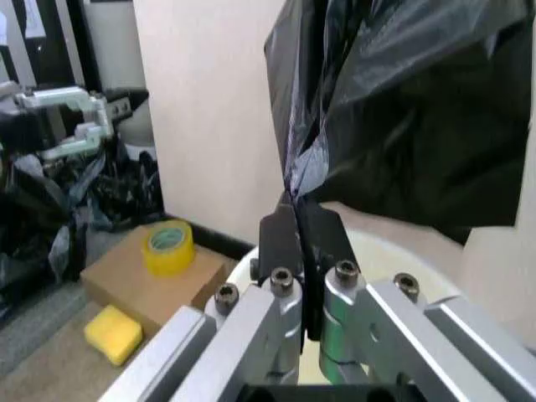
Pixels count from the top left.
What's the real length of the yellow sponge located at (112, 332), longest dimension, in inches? 4.4
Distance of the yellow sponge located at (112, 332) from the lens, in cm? 56.5
